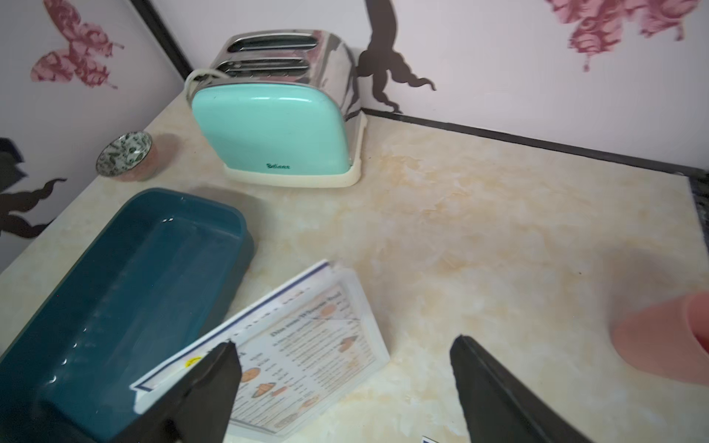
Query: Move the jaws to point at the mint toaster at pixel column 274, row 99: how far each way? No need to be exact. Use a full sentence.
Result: The lateral and vertical move bringing the gripper in line with the mint toaster at pixel column 274, row 99 is 101 mm left and 66 mm up.
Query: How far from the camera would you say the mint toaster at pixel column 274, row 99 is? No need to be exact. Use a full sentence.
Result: Seen from the camera, the mint toaster at pixel column 274, row 99 lies at a depth of 343 mm.
